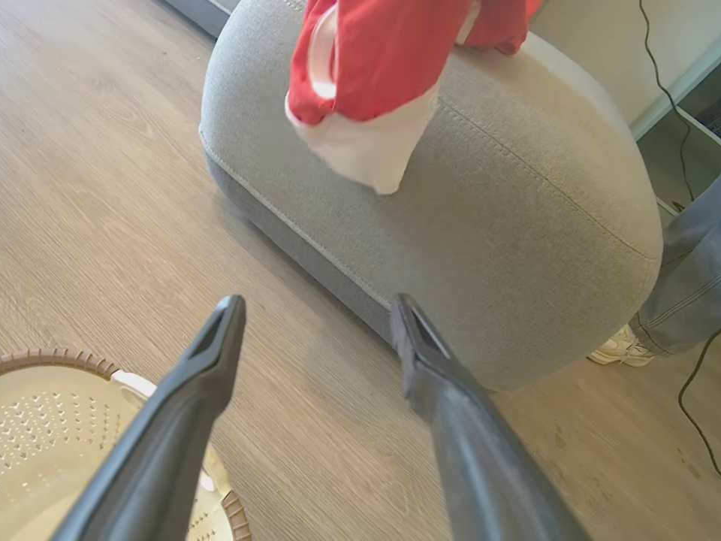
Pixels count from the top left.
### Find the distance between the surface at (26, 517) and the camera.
27.7 cm

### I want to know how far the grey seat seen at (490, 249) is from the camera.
37.7 cm

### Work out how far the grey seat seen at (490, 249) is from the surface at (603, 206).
10.5 cm

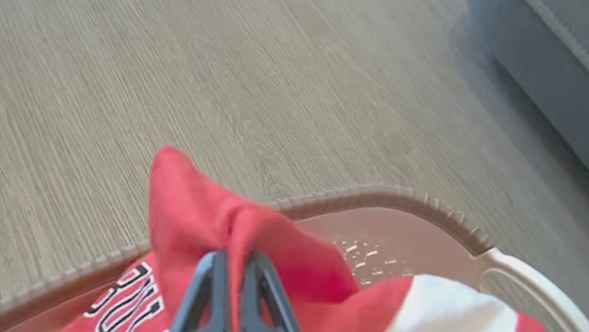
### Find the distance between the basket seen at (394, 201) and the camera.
26.4 cm

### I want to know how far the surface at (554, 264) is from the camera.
48.2 cm

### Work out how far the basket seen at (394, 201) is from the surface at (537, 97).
34.0 cm

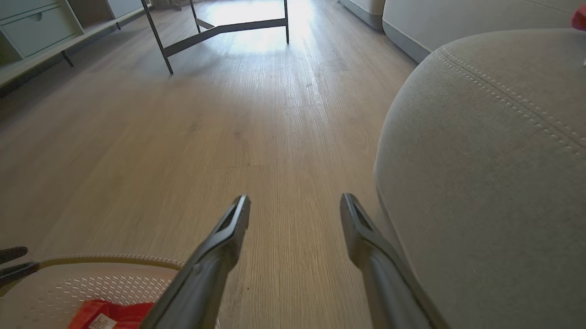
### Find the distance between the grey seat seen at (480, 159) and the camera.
18.6 cm

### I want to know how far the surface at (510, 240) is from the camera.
15.8 cm

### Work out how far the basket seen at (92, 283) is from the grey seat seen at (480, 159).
49.2 cm

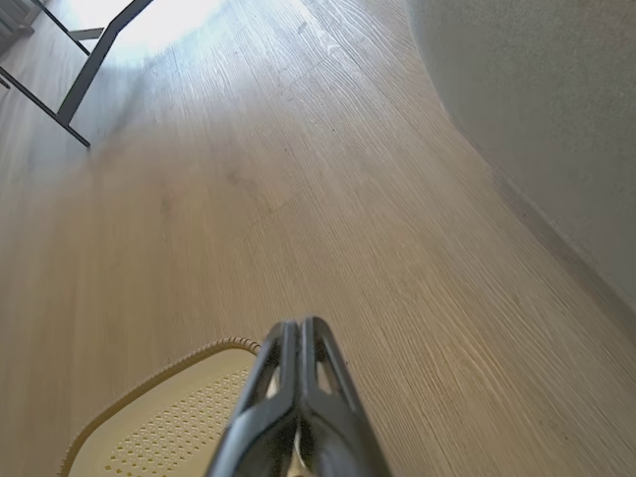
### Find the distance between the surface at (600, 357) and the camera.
46.1 cm

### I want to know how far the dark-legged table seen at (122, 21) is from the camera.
150.9 cm

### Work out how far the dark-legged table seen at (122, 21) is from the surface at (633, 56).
160.9 cm

